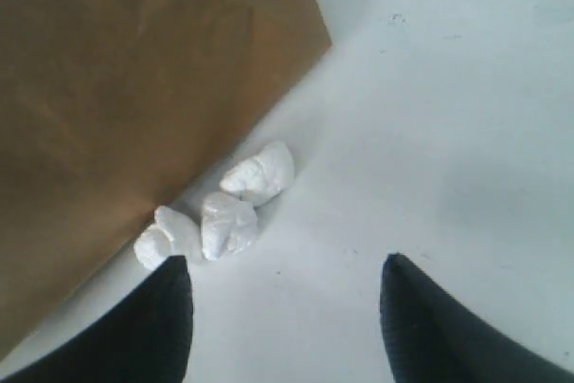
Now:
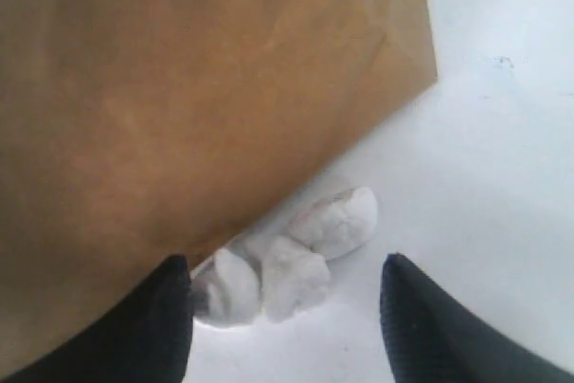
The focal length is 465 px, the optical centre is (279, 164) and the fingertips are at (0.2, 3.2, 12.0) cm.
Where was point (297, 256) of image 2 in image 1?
[229, 206]
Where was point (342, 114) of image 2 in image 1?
[240, 82]
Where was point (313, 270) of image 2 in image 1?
[243, 216]
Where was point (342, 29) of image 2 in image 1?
[204, 9]
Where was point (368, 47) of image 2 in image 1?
[240, 21]
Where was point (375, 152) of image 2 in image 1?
[290, 112]
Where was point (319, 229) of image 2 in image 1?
[245, 182]
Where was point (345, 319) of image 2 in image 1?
[273, 251]
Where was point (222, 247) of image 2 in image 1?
[161, 205]
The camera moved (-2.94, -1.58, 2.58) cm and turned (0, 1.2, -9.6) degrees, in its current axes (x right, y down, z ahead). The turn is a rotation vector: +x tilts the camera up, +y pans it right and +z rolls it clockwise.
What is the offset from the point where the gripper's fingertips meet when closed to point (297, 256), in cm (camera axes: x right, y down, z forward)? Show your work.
Match in image 1: (229, 206)
Lens distortion: small
Without the rotation = (229, 206) rotated by (0, -1.2, 9.6) degrees = (213, 196)
Disparity in x = 213 - 297 = -84 px
Pixels from centre = 213 - 279 = -66 px
Depth = (focal length * move right - pixels from centre * move ahead) / disparity = (465 * (-2.94) - (-66) * 2.58) / (-84) = (-1367.1 - (-170.28)) / (-84) = -1196.82 / (-84) = 14.2 cm
Right of the camera = (x - centre x) * depth / focal length = (297 - 279) * 14.2 / 465 = 0.5 cm
Down from the camera = (y - centre y) * depth / focal length = (256 - 164) * 14.2 / 465 = 2.8 cm
From the fingertips = (right, down, depth) - fingertips = (0.5, 2.8, 14.2) - (0.2, 3.2, 12.0) = (0.3, -0.4, 2.2) cm
Would closing now pinch that exact spot? no
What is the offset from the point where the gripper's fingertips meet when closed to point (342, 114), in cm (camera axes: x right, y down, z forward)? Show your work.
Match in image 1: (240, 82)
Lens distortion: small
Without the rotation = (240, 82) rotated by (0, -1.2, 9.6) degrees = (244, 76)
Disparity in x = 244 - 342 = -98 px
Pixels from centre = 244 - 279 = -35 px
Depth = (focal length * move right - pixels from centre * move ahead) / disparity = (465 * (-2.94) - (-35) * 2.58) / (-98) = (-1367.1 - (-90.3)) / (-98) = -1276.8 / (-98) = 13.0 cm
Right of the camera = (x - centre x) * depth / focal length = (342 - 279) * 13.0 / 465 = 1.8 cm
Down from the camera = (y - centre y) * depth / focal length = (114 - 164) * 13.0 / 465 = -1.4 cm
From the fingertips = (right, down, depth) - fingertips = (1.8, -1.4, 13.0) - (0.2, 3.2, 12.0) = (1.6, -4.6, 1.0) cm
Would closing now pinch that exact spot? no
